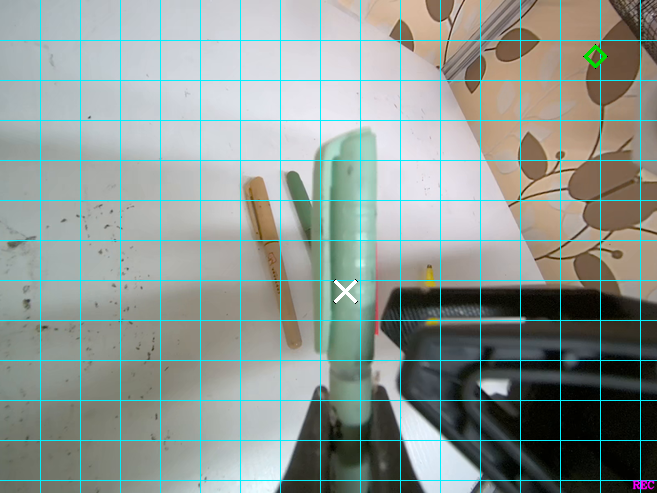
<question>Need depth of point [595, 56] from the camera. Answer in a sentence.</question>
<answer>The distance from the camera to point [595, 56] is 532 mm.</answer>
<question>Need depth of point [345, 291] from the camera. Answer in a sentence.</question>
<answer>Looking through the camera, point [345, 291] is about 81 mm away.</answer>
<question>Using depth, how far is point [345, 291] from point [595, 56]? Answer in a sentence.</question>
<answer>Point [345, 291] and point [595, 56] are 815 mm apart.</answer>
